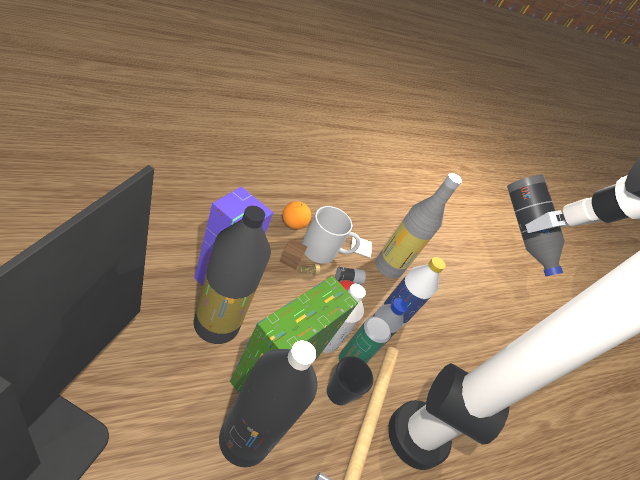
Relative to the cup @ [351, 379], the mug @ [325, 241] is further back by 13.9 cm.
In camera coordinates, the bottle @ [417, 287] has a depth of 90.0 cm.
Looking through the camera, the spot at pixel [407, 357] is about 95.2 cm away.
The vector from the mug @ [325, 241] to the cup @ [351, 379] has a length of 29.9 cm.
